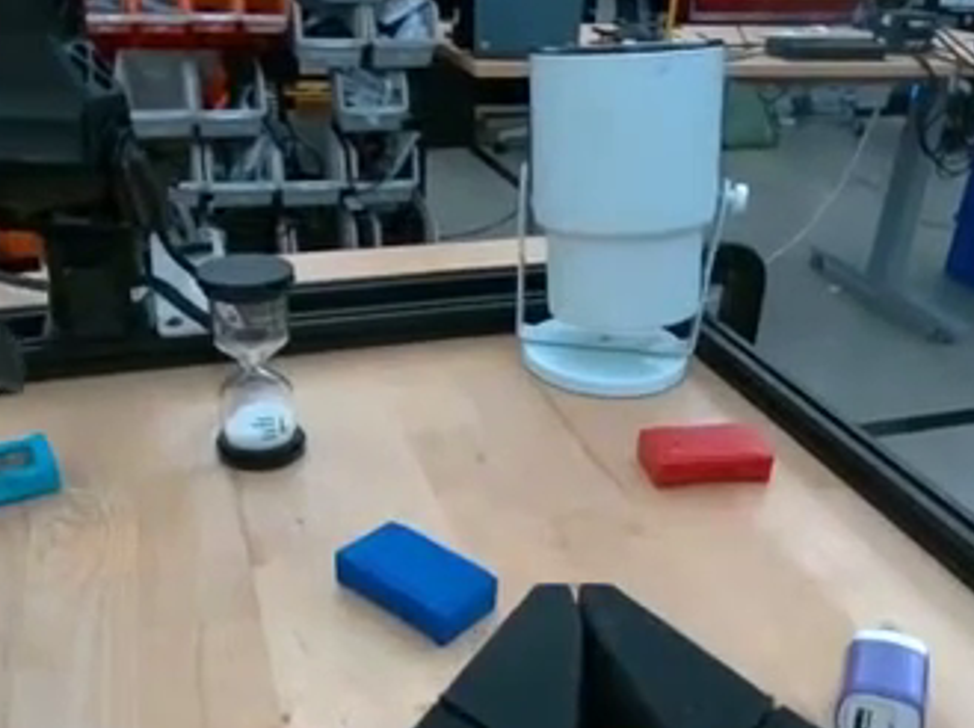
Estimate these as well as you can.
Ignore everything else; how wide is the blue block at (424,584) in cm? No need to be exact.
3 cm.
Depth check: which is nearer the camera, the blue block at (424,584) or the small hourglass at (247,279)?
The blue block.
